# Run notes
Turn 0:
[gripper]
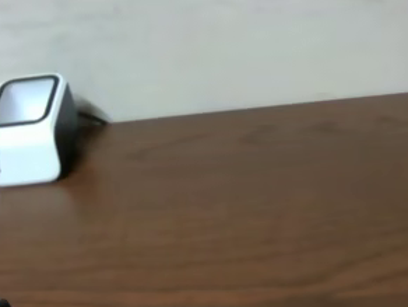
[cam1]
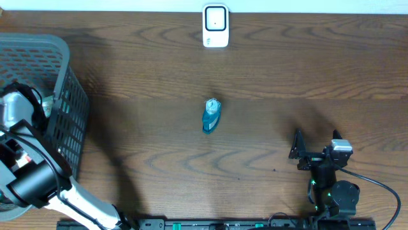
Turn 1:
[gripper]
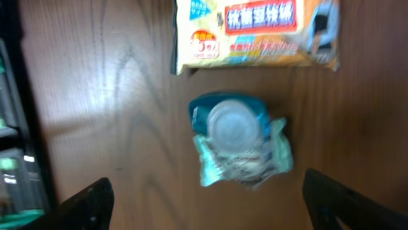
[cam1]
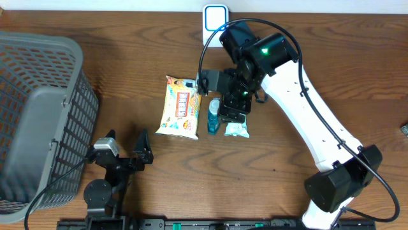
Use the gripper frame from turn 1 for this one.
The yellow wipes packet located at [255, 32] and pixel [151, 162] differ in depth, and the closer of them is the yellow wipes packet located at [255, 32].
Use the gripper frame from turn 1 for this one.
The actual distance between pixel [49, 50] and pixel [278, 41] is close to 317 mm.
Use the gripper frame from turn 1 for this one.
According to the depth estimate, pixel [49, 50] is 300 mm from the camera.
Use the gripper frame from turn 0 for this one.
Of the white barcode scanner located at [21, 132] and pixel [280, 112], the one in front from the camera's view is the white barcode scanner located at [21, 132].
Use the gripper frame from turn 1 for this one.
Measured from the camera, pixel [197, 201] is 320 mm away.
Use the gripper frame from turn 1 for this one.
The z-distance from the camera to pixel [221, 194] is 316 mm.
